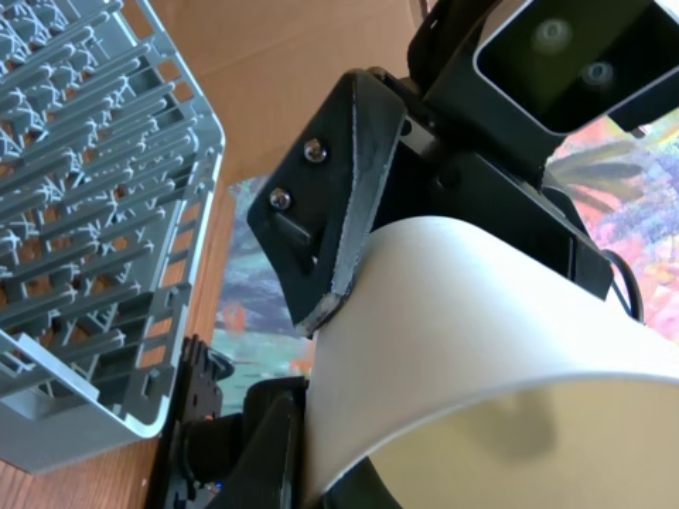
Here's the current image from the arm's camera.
Q1. Estimate the distance that separates the surface at column 450, row 253 and the surface at column 92, row 482.
A1. The distance of the surface at column 450, row 253 from the surface at column 92, row 482 is about 40.7 centimetres.

Q2. The surface at column 463, row 284 from the surface at column 522, row 170, distance?
A2. Going straight from the surface at column 463, row 284 to the surface at column 522, row 170 covers 9.2 centimetres.

Q3. How far does the surface at column 542, row 280 sit from the surface at column 157, row 426?
A3. The distance from the surface at column 157, row 426 to the surface at column 542, row 280 is 31.5 centimetres.

Q4. Between the surface at column 92, row 482 and the surface at column 522, row 170, which is further from where the shot was taken?
A4. Measured from the camera, the farther of the surface at column 522, row 170 and the surface at column 92, row 482 is the surface at column 92, row 482.

Q5. What is the distance between the camera and the surface at column 324, row 126?
A5. Judging by eye, the surface at column 324, row 126 is 13.3 centimetres from the camera.

